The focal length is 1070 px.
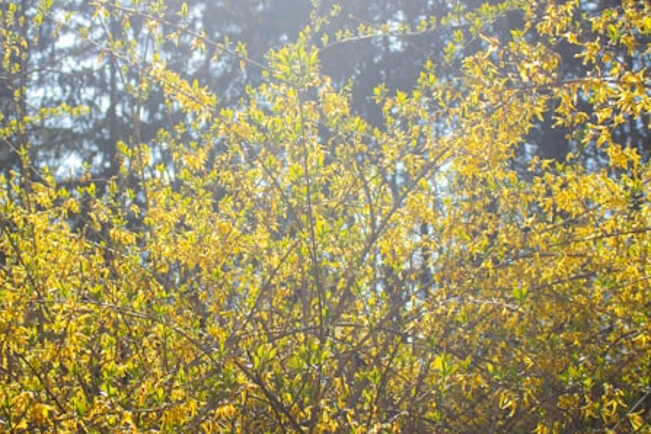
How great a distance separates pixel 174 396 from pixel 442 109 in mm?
1247

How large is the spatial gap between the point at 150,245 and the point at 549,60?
140 cm

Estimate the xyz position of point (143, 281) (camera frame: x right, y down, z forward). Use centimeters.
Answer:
(-62, 22, 361)

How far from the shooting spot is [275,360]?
298 centimetres

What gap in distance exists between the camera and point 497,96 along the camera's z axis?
10.7ft

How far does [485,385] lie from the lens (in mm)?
3132

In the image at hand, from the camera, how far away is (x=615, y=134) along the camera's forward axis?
10716mm

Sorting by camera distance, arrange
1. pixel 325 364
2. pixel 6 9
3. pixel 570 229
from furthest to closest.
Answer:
pixel 570 229 → pixel 6 9 → pixel 325 364

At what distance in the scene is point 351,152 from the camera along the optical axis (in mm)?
3605

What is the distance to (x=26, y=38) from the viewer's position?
3.83 m

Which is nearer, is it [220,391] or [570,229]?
[220,391]

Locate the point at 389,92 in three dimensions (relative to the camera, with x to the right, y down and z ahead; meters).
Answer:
(0.79, -1.55, 13.43)

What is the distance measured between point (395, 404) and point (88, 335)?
940mm

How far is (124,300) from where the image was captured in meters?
3.33

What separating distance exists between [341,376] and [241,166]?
1.06m

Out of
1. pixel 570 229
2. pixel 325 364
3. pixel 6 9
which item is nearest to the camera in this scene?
pixel 325 364

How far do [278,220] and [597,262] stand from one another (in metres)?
1.14

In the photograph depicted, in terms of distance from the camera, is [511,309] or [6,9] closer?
[511,309]

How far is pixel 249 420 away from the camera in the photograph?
3109 millimetres

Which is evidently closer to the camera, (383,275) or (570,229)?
(383,275)

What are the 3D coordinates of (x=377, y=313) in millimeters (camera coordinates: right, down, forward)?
(163, 307, 3397)

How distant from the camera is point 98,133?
11.1 metres

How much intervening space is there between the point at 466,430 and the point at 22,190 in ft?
6.43
